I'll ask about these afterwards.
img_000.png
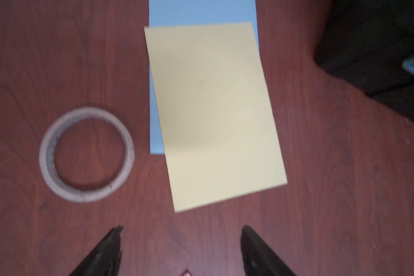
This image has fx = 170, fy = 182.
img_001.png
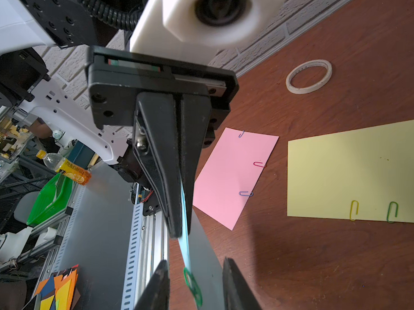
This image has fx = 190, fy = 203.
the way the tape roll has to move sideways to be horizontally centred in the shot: left.
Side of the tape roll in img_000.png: left.
